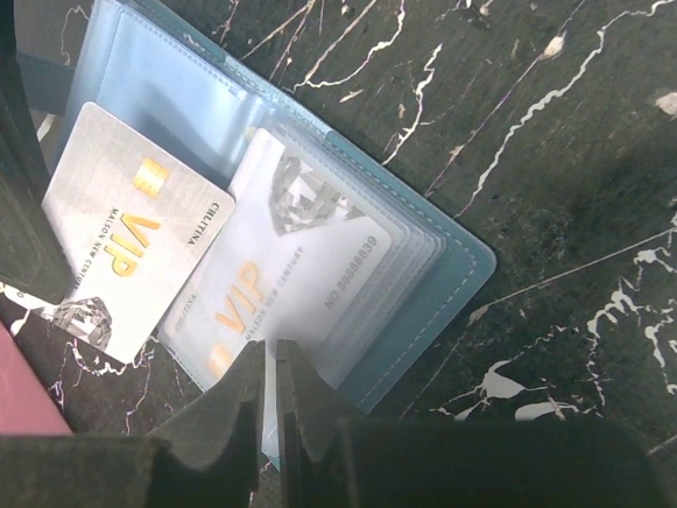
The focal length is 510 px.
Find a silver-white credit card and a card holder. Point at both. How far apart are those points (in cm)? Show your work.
Silver-white credit card: at (136, 212), depth ≈ 16.4 cm
Card holder: at (157, 75), depth ≈ 16.8 cm
Difference in the image plane ≈ 4.7 cm
Depth difference = 16.8 − 16.4 = 0.4 cm
Total distance = √(difference in the image plane² + depth difference²) = √(4.7² + 0.4²) = 4.7 cm
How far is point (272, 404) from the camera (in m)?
0.093
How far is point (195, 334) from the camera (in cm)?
17.8
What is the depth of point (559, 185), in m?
0.118
